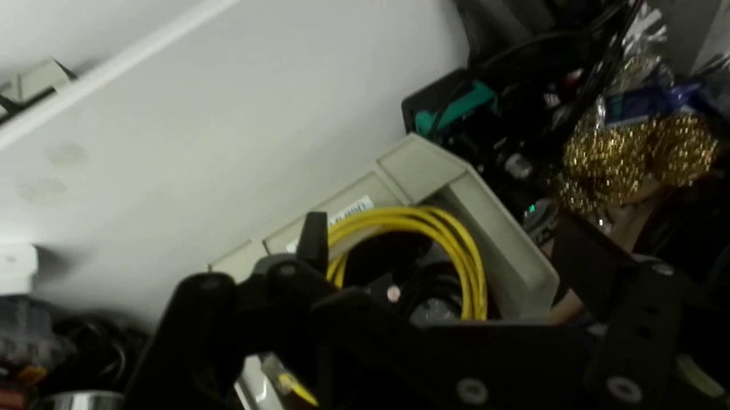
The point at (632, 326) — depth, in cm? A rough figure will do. 9 cm or so.
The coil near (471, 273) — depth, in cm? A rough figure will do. 30 cm or so.
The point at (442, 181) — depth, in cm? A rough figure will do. 32 cm or so.
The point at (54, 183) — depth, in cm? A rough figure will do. 27 cm or so.
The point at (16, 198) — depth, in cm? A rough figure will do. 26 cm or so.
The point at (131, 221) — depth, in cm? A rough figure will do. 32 cm or so.
